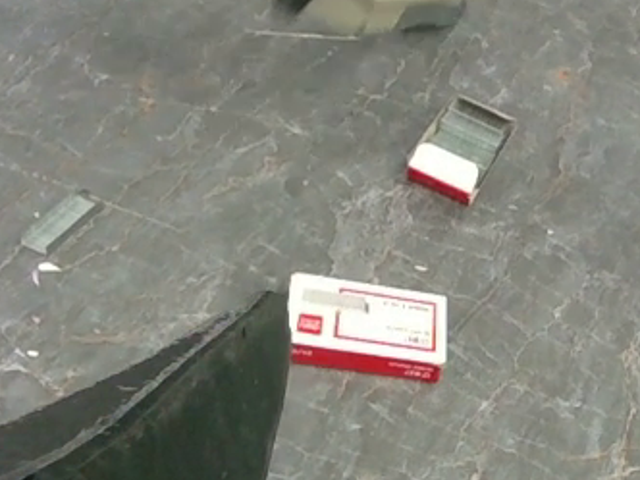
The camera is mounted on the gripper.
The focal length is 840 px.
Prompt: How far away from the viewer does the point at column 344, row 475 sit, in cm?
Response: Depth: 32.4 cm.

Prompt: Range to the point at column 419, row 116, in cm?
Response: Maybe 47.9 cm.

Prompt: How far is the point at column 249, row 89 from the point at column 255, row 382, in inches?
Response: 14.0 in or so.

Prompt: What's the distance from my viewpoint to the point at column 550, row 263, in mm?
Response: 413 mm.

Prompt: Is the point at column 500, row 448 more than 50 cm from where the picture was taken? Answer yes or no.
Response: No

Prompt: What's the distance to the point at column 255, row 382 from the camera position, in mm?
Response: About 134 mm from the camera.

